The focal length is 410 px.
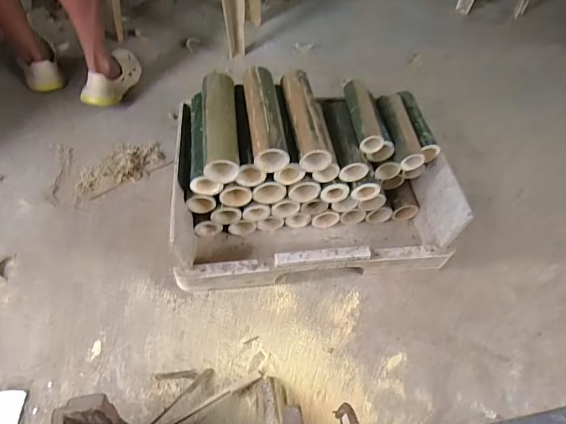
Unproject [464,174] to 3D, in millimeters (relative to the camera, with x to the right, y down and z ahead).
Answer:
(491, -101, 1120)

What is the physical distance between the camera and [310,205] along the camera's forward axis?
3.062 ft

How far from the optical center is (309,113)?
0.816m

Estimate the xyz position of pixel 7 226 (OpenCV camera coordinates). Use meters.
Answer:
(-0.630, 0.033, 0.948)

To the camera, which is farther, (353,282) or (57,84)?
(57,84)

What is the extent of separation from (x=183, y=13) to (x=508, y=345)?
4.835 feet

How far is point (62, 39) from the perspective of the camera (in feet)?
4.456

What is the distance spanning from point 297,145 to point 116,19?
2.947 ft

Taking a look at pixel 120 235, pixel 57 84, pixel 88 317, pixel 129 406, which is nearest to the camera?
pixel 129 406

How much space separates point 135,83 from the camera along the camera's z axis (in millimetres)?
1229

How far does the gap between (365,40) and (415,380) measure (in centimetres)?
123.6

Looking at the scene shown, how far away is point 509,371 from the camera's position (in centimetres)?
85.2

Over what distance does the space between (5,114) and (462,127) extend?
1.322m

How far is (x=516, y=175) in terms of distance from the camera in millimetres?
1166

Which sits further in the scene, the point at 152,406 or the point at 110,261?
the point at 110,261

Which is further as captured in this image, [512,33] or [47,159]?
[512,33]

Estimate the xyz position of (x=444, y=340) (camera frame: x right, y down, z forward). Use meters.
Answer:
(0.341, 0.271, 0.874)

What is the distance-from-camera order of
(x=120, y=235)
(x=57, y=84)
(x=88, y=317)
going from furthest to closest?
(x=57, y=84), (x=120, y=235), (x=88, y=317)

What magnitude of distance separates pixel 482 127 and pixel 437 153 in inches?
18.41

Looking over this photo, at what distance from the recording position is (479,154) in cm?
118.6

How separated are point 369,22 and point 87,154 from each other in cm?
119.8

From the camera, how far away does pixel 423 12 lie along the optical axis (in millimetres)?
1751

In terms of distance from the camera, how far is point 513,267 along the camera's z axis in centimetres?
101.0
